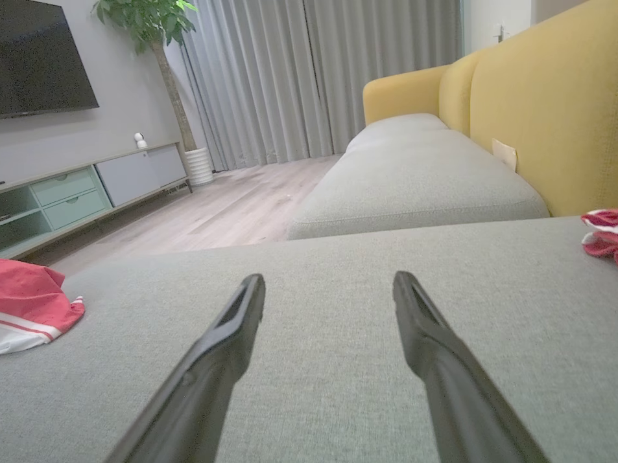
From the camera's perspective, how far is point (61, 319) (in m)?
0.386

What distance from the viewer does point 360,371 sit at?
0.228 meters

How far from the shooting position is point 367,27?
3.405m

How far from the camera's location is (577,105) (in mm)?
537

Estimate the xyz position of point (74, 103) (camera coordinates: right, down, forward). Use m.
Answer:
(-1.761, -0.964, 2.512)

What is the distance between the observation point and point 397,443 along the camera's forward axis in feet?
0.581

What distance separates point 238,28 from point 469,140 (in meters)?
3.426

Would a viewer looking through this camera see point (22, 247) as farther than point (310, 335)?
Yes

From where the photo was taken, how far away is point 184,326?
1.081ft

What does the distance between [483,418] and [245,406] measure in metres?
0.206

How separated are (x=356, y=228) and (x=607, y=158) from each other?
442 mm

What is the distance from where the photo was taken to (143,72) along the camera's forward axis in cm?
334.4

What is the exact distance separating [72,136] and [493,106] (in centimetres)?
289.3

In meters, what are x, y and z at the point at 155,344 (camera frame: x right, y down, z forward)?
(-0.152, 0.113, 0.314)

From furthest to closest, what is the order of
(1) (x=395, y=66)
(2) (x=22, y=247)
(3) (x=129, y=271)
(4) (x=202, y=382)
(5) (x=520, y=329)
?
(1) (x=395, y=66)
(2) (x=22, y=247)
(3) (x=129, y=271)
(5) (x=520, y=329)
(4) (x=202, y=382)

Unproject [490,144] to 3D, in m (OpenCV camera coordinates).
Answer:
(0.638, -0.308, 1.111)

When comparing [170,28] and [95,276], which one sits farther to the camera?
[170,28]

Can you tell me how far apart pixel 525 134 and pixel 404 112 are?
211.7 cm

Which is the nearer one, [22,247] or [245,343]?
[245,343]

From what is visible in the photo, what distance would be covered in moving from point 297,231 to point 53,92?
2.608 meters

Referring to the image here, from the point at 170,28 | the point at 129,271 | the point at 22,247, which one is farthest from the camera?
the point at 170,28

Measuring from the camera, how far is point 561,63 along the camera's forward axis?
590mm

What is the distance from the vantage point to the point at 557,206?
2.011ft
